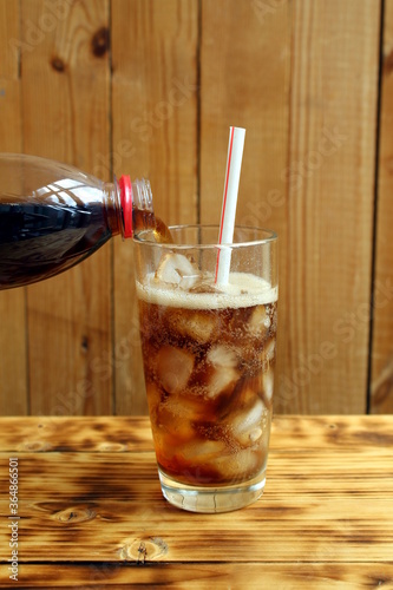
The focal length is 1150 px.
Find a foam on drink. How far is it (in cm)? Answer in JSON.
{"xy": [209, 300], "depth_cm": 57.5}
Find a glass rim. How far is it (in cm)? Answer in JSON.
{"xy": [211, 244], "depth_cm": 58.0}
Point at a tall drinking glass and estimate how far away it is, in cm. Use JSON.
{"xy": [208, 362], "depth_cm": 57.9}
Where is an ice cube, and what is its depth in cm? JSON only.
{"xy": [174, 368], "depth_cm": 58.6}
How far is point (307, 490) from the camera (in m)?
0.61
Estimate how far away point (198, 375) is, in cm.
58.0
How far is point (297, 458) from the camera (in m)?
0.65
